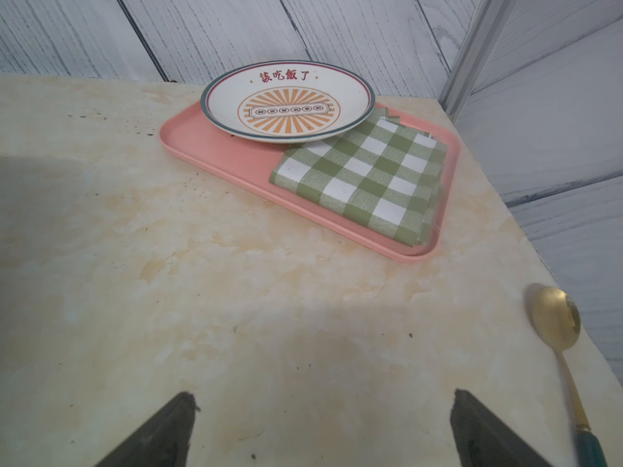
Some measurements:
Query: What translation, sideways and vertical only, points the jaws at the patterned plate at <287, 101>?
[A] 0.051 m to the left / 0.091 m up
[B] 0.051 m to the right / 0.091 m down
[C] 0.051 m to the left / 0.091 m down
[D] 0.051 m to the right / 0.091 m up
Result: A
Query: how should u move the fingers to reach the pink tray at <219, 153> (side, height, depth)
[A] 0.114 m to the right / 0.044 m up / 0.223 m forward
[B] 0.114 m to the left / 0.044 m down / 0.223 m forward
[C] 0.114 m to the right / 0.044 m down / 0.223 m forward
[D] 0.114 m to the left / 0.044 m up / 0.223 m forward
Result: D
Query: Tool tip moves 0.1 m along its heading. Still short of the green checked cloth at <363, 177> afterwards?
[A] Yes
[B] No
Result: A
